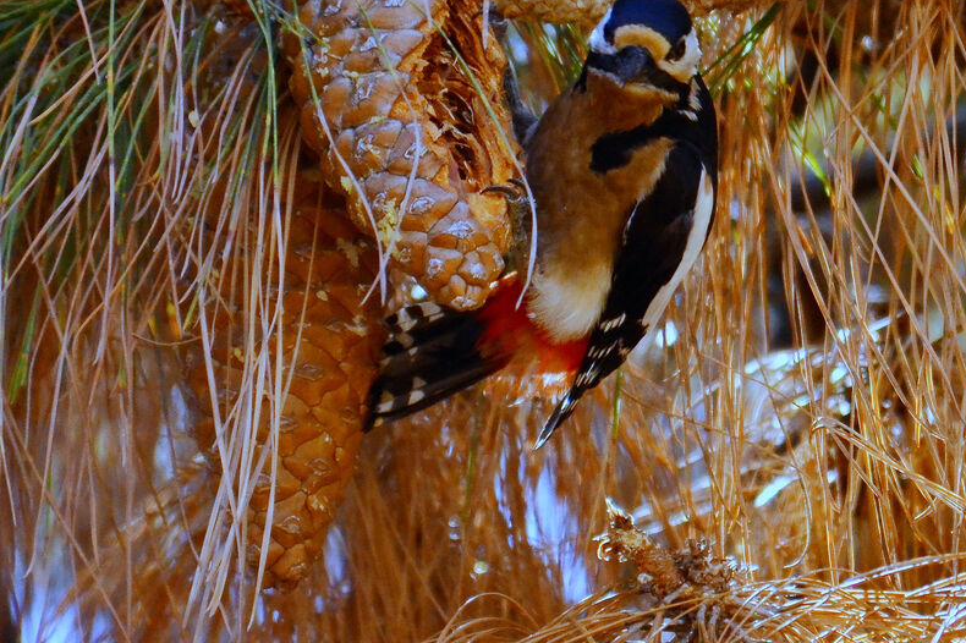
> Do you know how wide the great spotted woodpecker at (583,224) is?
7.0 centimetres.
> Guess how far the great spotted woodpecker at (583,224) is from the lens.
77.3 centimetres.
